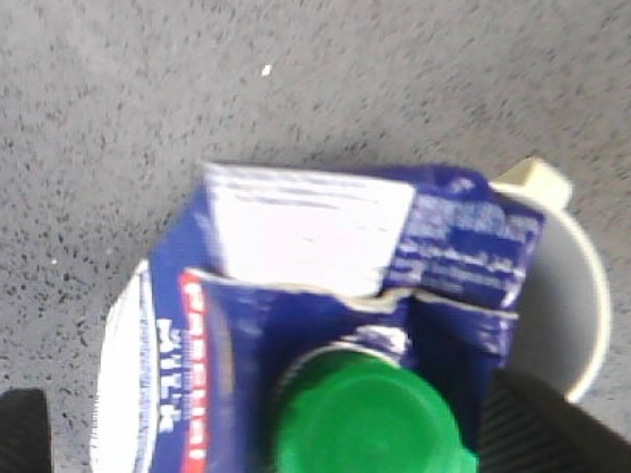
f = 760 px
- Where along the depth axis is the cup at (566, 314), counting from the camera?
Options: 28.8 centimetres | 14.9 centimetres
- 28.8 centimetres
- Where along the depth axis is the spot at (529, 233), counting from the camera?
Options: 14.5 centimetres | 137.9 centimetres | 30.7 centimetres | 65.1 centimetres
- 14.5 centimetres
- Where along the depth axis is the milk at (258, 314), counting from the camera?
Options: 3.4 centimetres | 28.0 centimetres | 13.8 centimetres | 6.8 centimetres
- 13.8 centimetres
- Where along the depth axis is the spot at (318, 135), counting from the camera?
Options: 37.5 centimetres | 65.6 centimetres | 21.5 centimetres
- 37.5 centimetres
- Where along the depth axis is the spot at (422, 309), counting from the camera?
Options: 126.3 centimetres | 14.6 centimetres | 30.0 centimetres | 61.5 centimetres
- 14.6 centimetres
- Where along the depth axis is the spot at (67, 421), counting from the camera?
Options: 12.5 centimetres | 30.9 centimetres | 7.9 centimetres | 19.7 centimetres
- 30.9 centimetres
- Would the spot at (427, 247) be more than 34 centimetres from the camera in this shot?
Options: No | Yes
- No
- Tell me how far into the scene the spot at (579, 185) sits, measured from the camera.
Options: 85.1 centimetres | 28.1 centimetres | 58.8 centimetres | 40.7 centimetres
- 40.7 centimetres
